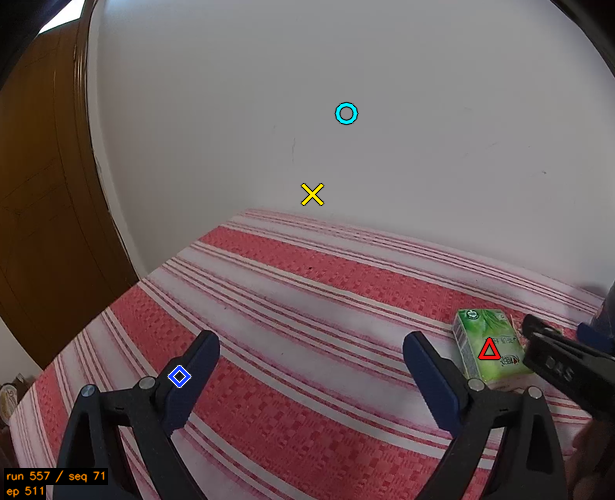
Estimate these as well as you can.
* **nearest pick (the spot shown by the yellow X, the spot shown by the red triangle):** The spot shown by the red triangle
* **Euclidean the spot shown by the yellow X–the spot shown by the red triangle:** 338 mm
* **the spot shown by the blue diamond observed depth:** 66 mm
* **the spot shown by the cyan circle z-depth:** 302 mm
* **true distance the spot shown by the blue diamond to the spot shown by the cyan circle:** 350 mm
